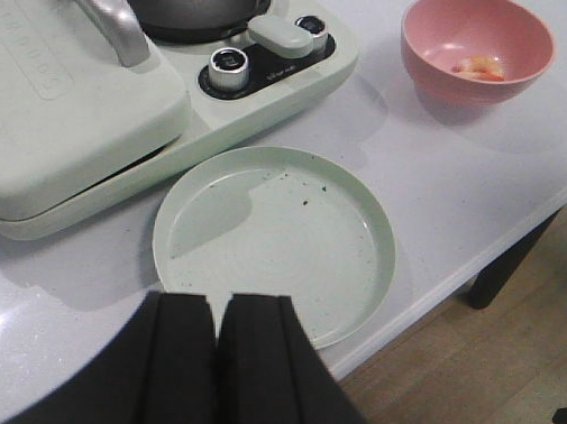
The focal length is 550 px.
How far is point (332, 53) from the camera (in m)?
0.485
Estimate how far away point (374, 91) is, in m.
0.544
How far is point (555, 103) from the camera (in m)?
0.534
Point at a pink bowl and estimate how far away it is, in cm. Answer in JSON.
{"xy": [451, 26], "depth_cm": 55.5}
